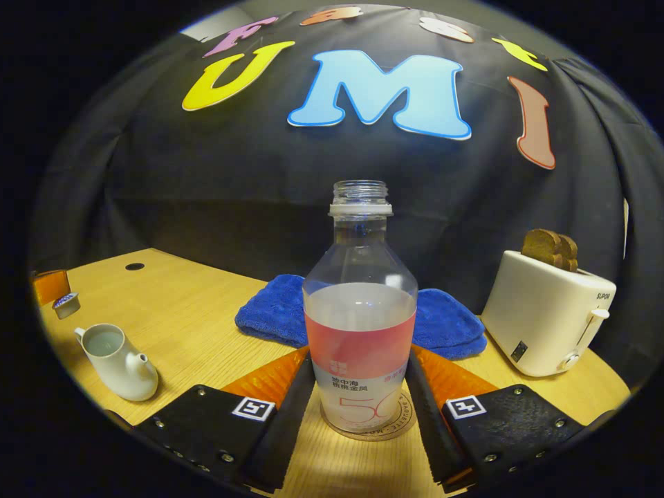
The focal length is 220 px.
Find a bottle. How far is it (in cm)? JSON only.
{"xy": [361, 286], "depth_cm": 8.6}
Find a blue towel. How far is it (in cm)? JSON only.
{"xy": [269, 319], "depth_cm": 24.6}
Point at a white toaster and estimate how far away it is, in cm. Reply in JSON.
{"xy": [530, 308], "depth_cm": 21.3}
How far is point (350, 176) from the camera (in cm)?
36.1
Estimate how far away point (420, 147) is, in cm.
34.3
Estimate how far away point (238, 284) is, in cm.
39.3
